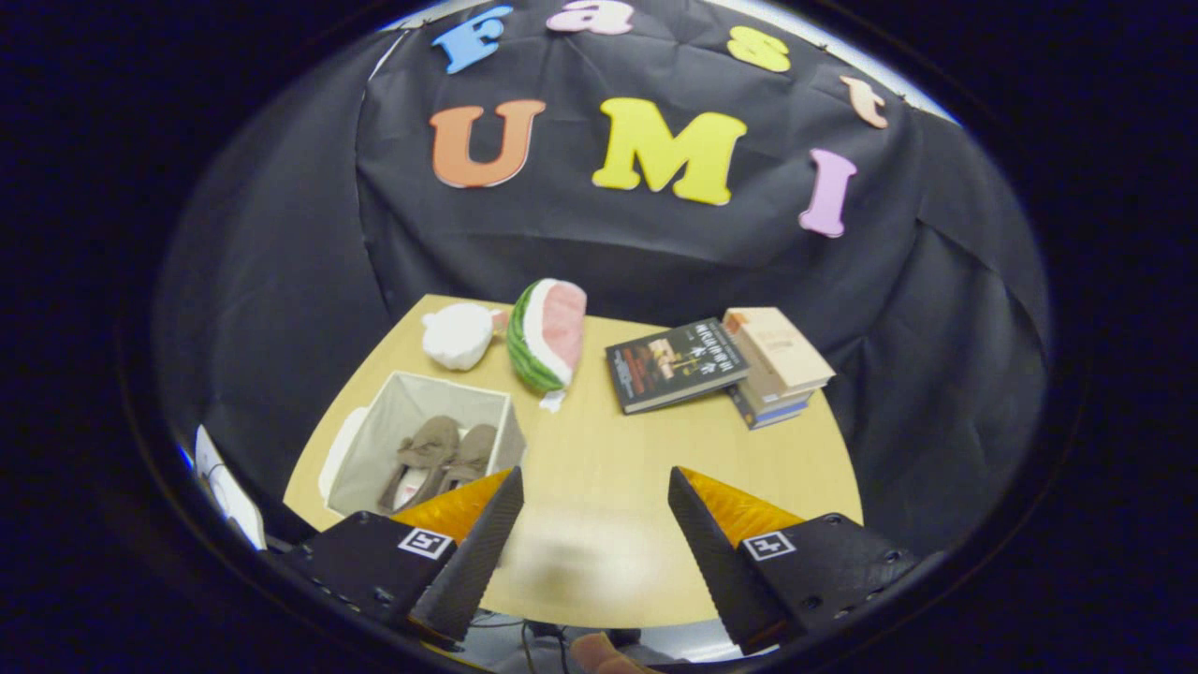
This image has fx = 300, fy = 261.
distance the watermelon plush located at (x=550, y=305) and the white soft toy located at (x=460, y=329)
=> I'd say 19.7 centimetres.
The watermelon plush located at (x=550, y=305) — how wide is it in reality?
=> I'd estimate 14.8 centimetres.
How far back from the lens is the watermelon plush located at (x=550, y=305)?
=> That's 60.5 centimetres.
